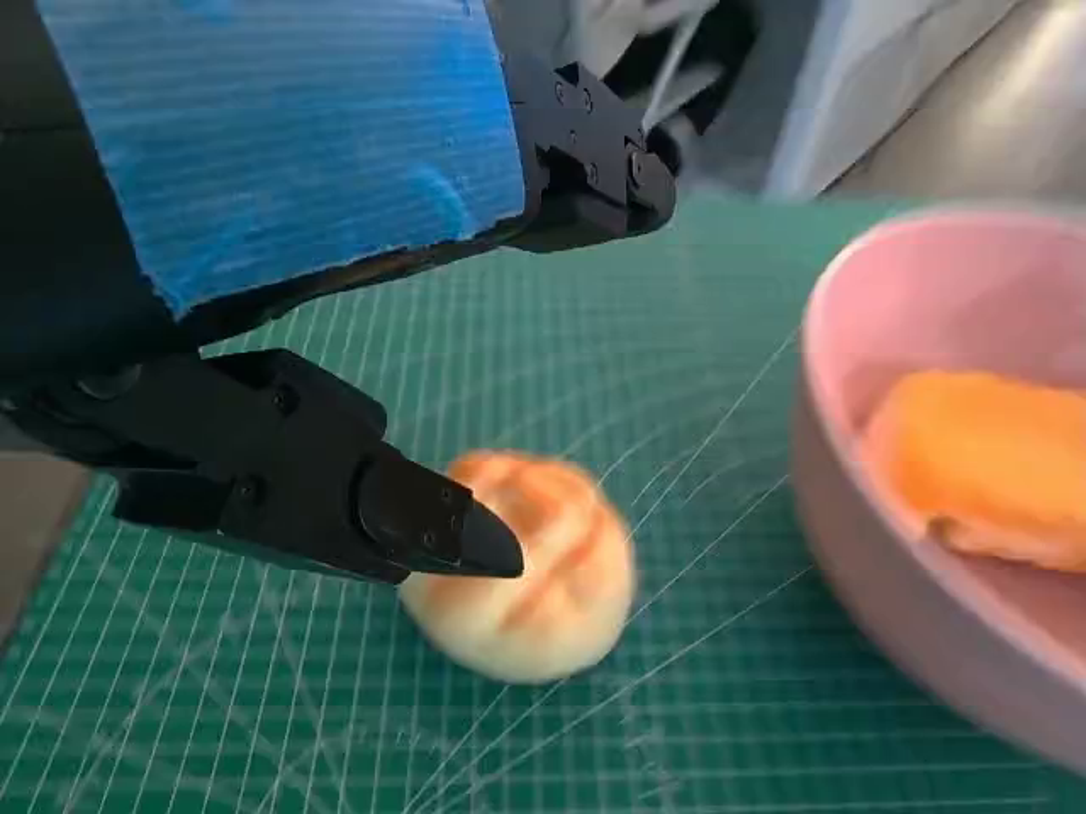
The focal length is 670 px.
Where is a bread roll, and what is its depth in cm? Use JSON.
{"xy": [533, 628], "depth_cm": 18.6}
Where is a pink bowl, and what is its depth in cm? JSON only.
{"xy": [944, 289], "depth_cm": 24.4}
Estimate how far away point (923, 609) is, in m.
0.145
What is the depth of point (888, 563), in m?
0.149
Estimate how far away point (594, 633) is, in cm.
19.2
